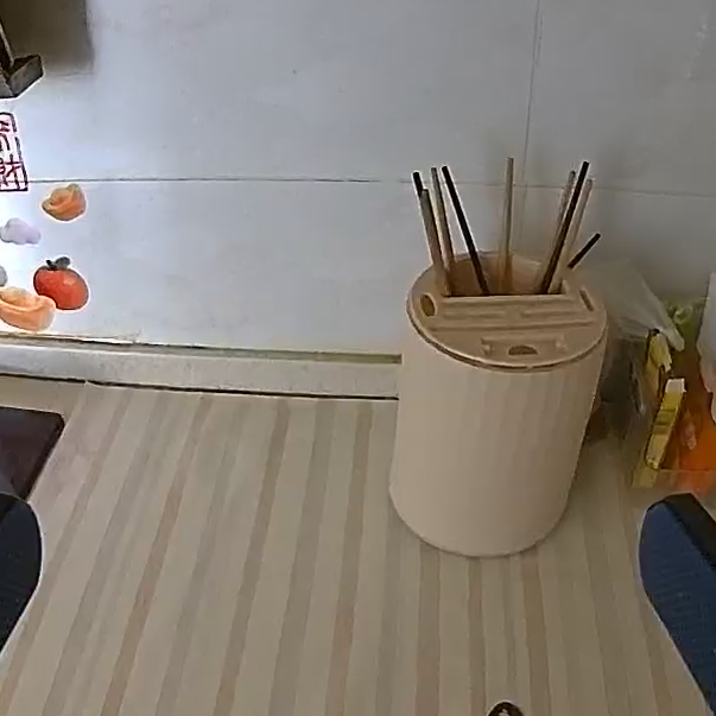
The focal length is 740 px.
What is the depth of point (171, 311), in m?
0.67
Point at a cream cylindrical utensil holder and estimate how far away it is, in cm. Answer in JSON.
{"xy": [498, 381], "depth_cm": 44.9}
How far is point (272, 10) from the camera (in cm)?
51.7
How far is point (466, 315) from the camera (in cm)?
48.4
